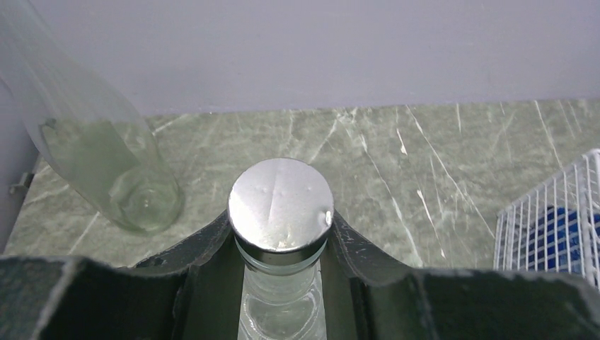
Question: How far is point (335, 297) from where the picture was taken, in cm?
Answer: 7.9 cm

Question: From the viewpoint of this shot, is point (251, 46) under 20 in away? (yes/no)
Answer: Yes

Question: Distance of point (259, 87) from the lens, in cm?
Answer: 45.0 cm

